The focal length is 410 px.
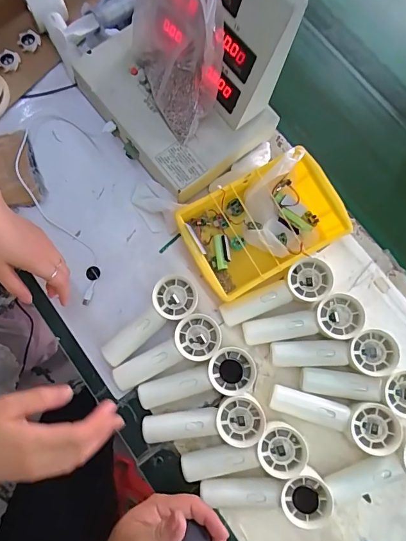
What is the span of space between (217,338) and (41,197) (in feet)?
1.047

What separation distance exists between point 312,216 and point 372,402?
248 millimetres

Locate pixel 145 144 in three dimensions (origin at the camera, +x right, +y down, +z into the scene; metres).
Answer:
(-0.080, -0.171, 0.539)

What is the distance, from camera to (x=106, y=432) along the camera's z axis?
349 millimetres

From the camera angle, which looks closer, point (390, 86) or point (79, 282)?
point (79, 282)

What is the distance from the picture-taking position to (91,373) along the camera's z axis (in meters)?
0.535

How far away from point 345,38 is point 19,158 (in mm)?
566

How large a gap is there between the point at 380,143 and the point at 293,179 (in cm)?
19.2

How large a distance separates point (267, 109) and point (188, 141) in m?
0.119

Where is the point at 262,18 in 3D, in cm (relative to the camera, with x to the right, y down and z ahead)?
(5.9, -25.7, 41.3)

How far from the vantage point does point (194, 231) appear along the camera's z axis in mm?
557

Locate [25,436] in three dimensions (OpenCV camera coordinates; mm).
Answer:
(-148, 139, 330)

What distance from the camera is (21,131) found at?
23.03 inches

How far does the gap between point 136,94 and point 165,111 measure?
63mm

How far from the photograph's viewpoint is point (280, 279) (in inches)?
22.42

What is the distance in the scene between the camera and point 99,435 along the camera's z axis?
347 millimetres

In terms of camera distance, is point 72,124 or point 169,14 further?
point 72,124

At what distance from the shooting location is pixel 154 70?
0.527 metres

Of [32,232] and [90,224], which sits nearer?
[32,232]

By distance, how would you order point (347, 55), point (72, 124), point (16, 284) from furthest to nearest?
point (347, 55) > point (72, 124) > point (16, 284)

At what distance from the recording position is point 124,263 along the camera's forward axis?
1.863 ft

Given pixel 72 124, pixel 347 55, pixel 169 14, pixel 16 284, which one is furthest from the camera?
pixel 347 55

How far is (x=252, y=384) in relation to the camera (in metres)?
0.520
